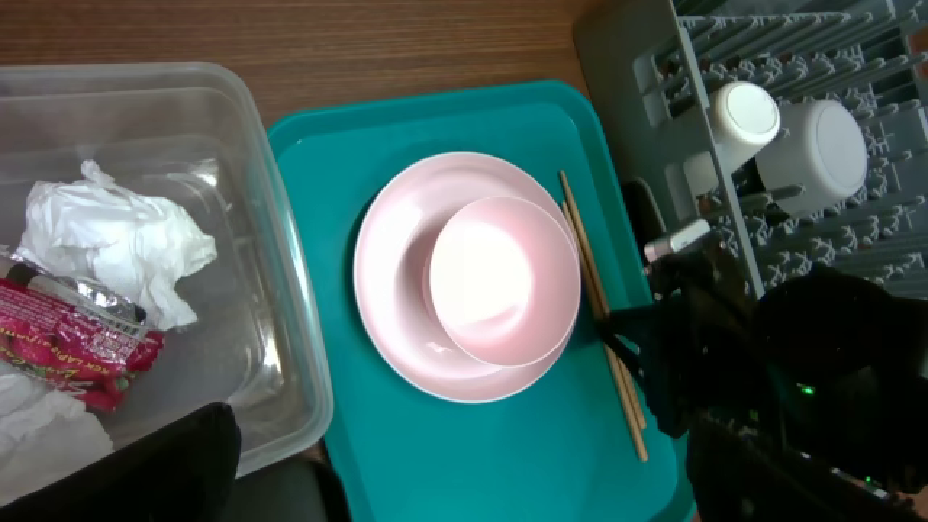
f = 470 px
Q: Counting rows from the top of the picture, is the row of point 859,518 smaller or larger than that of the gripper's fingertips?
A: larger
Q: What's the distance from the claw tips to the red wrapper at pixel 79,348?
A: 23.4 centimetres
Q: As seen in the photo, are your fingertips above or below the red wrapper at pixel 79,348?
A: below
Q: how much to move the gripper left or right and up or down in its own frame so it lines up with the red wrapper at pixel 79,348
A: 19.1 centimetres to the left, then 6.7 centimetres down
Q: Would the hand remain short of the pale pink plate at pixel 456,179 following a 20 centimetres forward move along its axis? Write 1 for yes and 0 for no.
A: 1
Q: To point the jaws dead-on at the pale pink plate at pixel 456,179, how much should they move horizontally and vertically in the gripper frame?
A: 0.8 centimetres to the left, then 3.0 centimetres down
